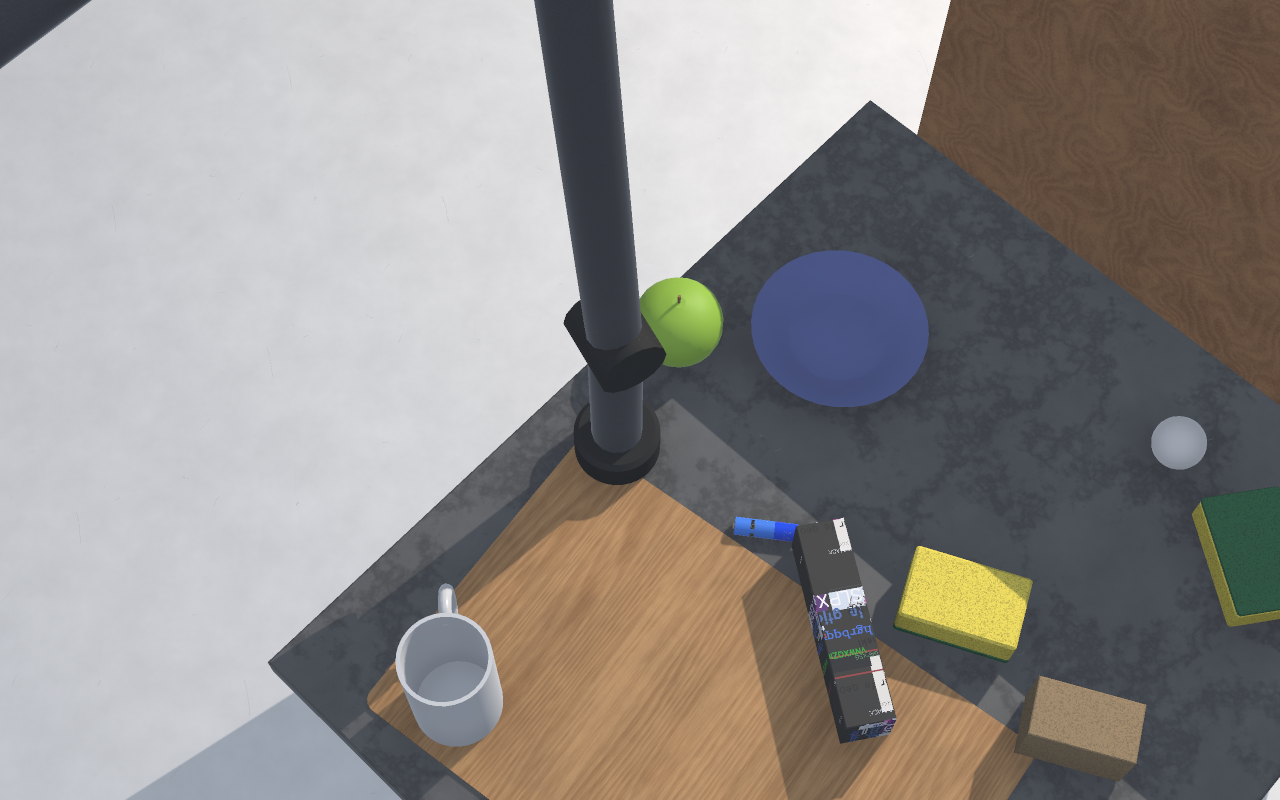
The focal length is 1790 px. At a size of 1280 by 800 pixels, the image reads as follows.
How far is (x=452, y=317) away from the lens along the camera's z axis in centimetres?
221.3

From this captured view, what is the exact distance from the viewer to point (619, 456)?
140.7 cm

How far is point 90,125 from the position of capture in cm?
233.4

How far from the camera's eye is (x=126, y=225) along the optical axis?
226.9cm

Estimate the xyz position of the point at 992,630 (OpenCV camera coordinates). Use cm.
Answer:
(26.6, 17.4, 134.7)

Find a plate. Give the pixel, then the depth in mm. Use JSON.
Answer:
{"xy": [839, 328], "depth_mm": 1494}

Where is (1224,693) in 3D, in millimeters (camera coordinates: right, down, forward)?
(445, 224, 1363)

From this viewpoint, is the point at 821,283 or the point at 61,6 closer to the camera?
the point at 61,6

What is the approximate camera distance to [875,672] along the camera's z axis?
132.3 centimetres

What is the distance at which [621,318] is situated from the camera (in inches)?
47.52

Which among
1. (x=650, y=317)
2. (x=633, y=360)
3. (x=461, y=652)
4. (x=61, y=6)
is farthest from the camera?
(x=650, y=317)

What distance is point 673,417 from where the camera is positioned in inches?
57.59

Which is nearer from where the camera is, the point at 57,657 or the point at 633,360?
the point at 633,360

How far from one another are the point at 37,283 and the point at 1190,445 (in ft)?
4.774

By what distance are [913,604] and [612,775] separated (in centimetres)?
26.1

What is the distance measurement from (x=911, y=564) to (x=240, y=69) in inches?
53.62

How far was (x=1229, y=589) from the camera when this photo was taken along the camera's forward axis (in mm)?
1370

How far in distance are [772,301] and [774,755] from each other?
1.248 ft
